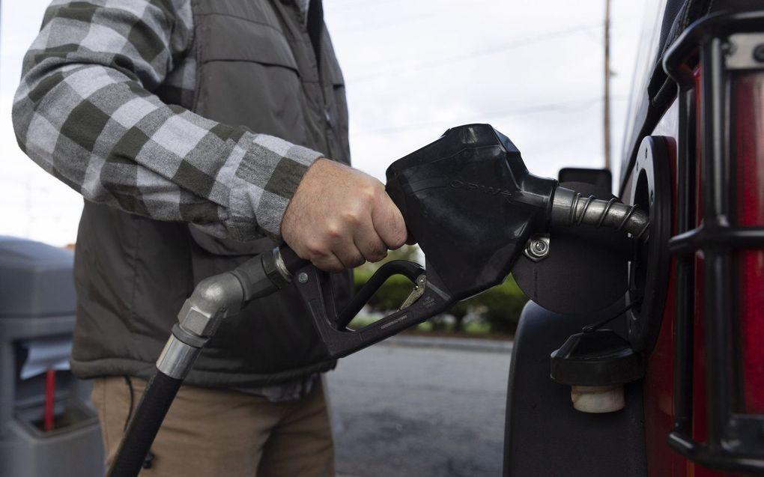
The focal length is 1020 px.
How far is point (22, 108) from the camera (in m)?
0.98
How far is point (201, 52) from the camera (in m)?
1.10
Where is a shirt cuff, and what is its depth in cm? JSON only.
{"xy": [266, 186], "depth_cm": 90.6}
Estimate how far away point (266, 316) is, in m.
1.13
